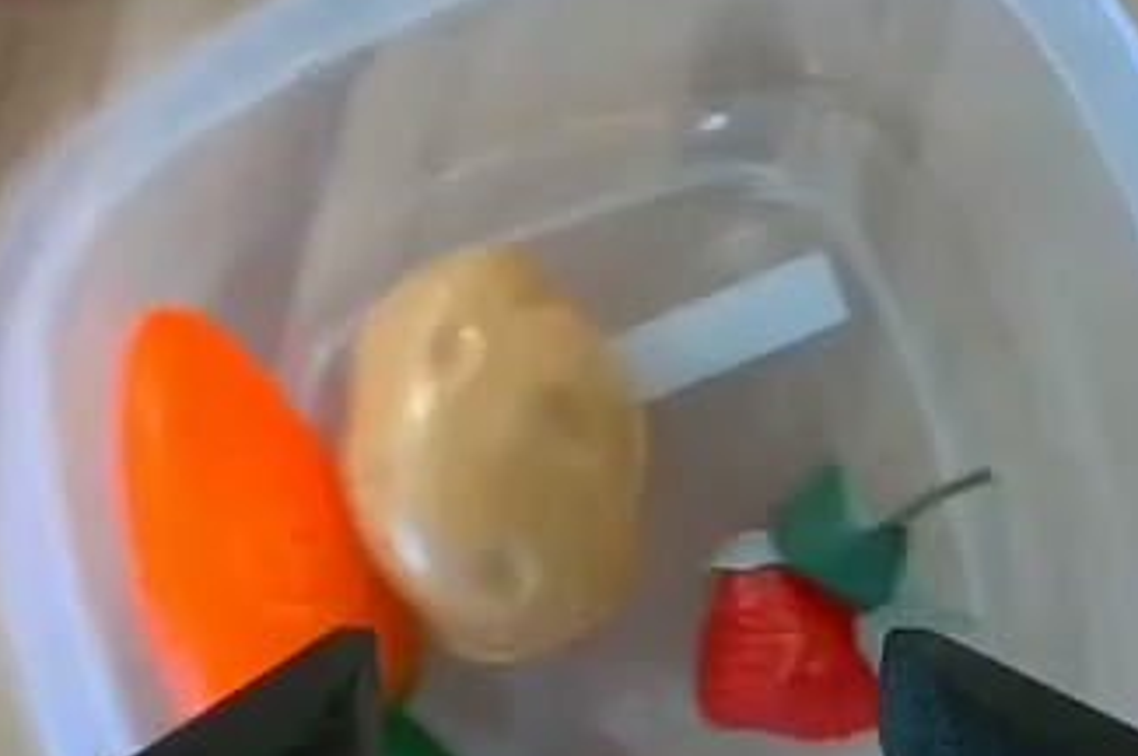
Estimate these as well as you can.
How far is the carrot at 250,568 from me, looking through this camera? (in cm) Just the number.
16.2
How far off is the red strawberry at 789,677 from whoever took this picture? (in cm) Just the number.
16.1
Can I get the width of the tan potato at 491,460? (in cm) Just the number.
4.2
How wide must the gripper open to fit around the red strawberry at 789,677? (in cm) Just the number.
2.3
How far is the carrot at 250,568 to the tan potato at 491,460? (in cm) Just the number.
4.0
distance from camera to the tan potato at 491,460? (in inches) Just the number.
6.0
